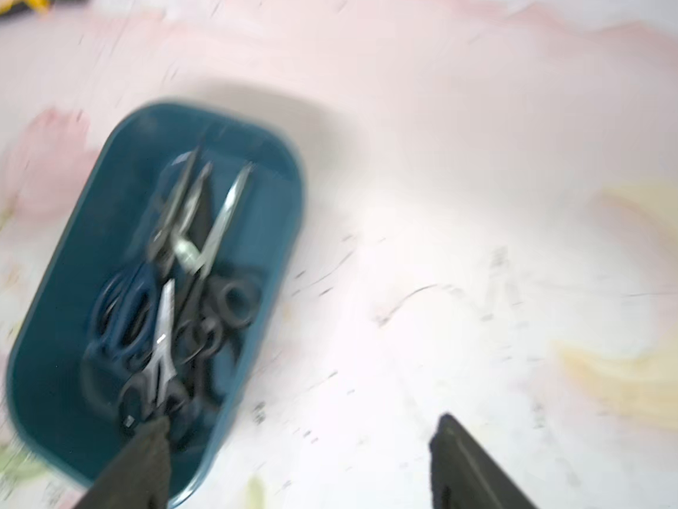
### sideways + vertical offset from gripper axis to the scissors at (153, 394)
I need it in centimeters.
You'd move 11.1 cm left and 16.3 cm down.

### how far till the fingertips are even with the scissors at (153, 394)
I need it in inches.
6.0 in more.

